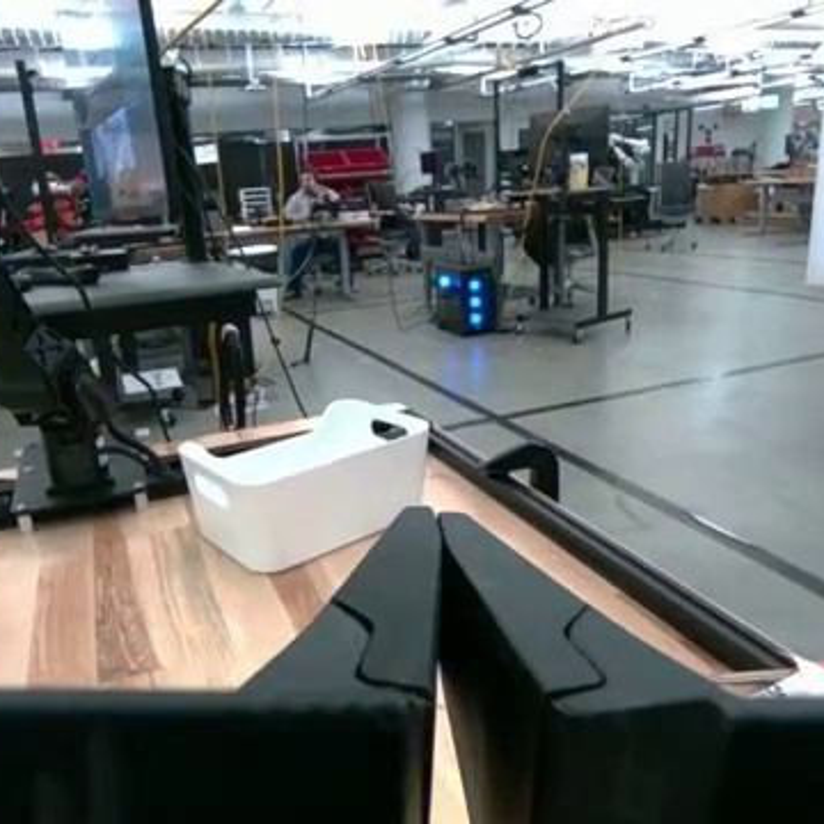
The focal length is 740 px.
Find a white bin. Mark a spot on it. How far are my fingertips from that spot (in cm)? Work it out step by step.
Where the fingertips would meet: at (442, 544), depth ≈ 10.9 cm
White bin: at (300, 495), depth ≈ 57.6 cm
Forward = object depth - fingertip depth = 57.6 - 10.9 = 46.7 cm
Right of the fingertips ≈ -6.4 cm
Down from the fingertips ≈ 4.2 cm
Straight-line distance = √(forward² + right² + down²) = √(46.7² + (-6.4)² + 4.2²) = 47.3 cm
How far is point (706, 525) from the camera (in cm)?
241.4
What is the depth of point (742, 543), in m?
2.287
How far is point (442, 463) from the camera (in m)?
0.785
